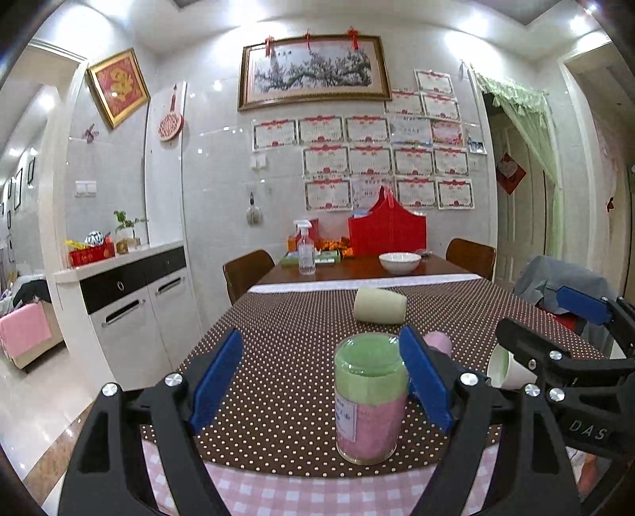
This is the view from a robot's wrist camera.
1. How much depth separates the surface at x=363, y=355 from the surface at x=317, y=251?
1.13 m, approximately.
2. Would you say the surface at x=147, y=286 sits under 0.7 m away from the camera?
No.
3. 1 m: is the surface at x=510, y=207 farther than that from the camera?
Yes.
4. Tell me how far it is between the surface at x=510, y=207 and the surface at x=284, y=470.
About 2.67 m, straight-line.
